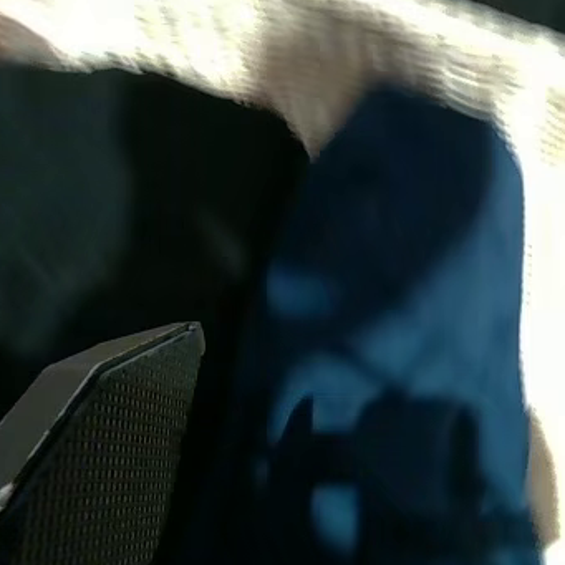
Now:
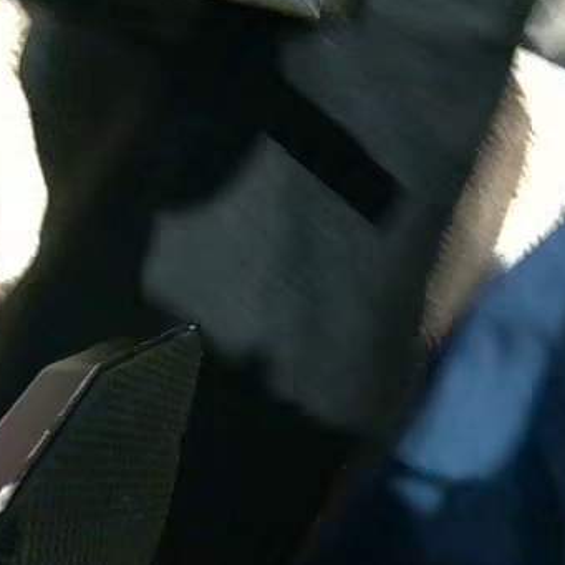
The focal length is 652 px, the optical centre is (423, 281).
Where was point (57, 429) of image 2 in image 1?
on the gripper
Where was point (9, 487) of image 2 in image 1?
on the gripper
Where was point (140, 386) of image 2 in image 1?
on the gripper
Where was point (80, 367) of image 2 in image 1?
on the gripper
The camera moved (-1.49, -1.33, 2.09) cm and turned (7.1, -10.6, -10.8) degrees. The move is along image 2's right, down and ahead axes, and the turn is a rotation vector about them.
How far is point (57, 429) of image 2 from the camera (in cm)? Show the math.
In image 1: it moves with the camera, so can't triangulate
Depth ≈ 6.9 cm
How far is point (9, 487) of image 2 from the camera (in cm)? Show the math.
In image 1: it moves with the camera, so can't triangulate
Depth ≈ 6.1 cm
